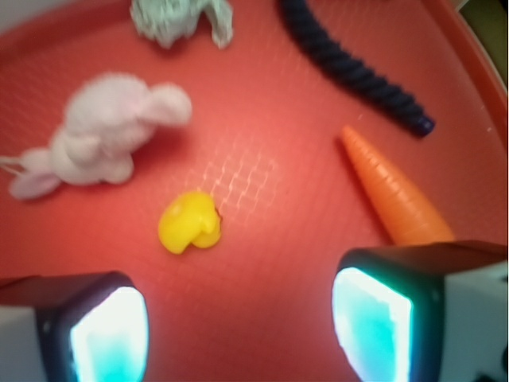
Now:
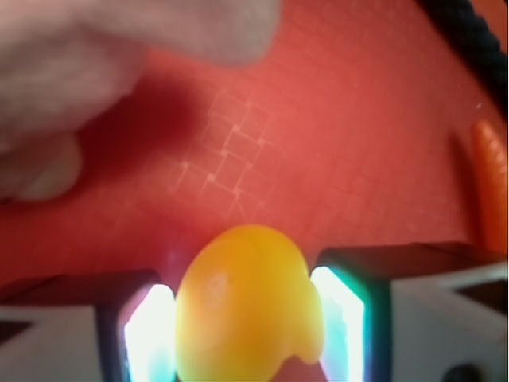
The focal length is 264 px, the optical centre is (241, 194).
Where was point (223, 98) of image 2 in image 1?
[196, 132]
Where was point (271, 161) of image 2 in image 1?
[222, 161]
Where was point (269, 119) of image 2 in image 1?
[220, 140]
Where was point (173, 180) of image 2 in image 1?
[173, 172]
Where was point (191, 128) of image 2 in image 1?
[181, 148]
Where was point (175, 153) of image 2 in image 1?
[174, 160]
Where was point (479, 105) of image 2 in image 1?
[360, 116]
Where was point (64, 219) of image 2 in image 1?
[124, 192]
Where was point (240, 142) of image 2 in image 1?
[205, 153]
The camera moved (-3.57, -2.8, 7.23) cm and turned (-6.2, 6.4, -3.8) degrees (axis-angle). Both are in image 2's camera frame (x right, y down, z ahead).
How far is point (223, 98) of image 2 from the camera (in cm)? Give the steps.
In image 1: (196, 132)
Lens distortion: small
Corrected for the turn = (196, 132) rotated by (6.2, -6.4, 3.8) degrees = (168, 95)
Shift in x = 168 - 223 = -55 px
Pixels from centre = 168 - 241 = -73 px
Depth = (focal length * move right - pixels from centre * move ahead) / shift = (264 * (-3.57) - (-73) * 7.23) / (-55) = (-942.48 - (-527.79)) / (-55) = -414.69 / (-55) = 7.5 cm
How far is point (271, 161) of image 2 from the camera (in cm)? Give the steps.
In image 1: (222, 161)
Lens distortion: small
Corrected for the turn = (222, 161) rotated by (6.2, -6.4, 3.8) degrees = (195, 129)
Shift in x = 195 - 271 = -76 px
Pixels from centre = 195 - 241 = -46 px
Depth = (focal length * move right - pixels from centre * move ahead) / shift = (264 * (-3.57) - (-46) * 7.23) / (-76) = (-942.48 - (-332.58)) / (-76) = -609.9 / (-76) = 8.0 cm
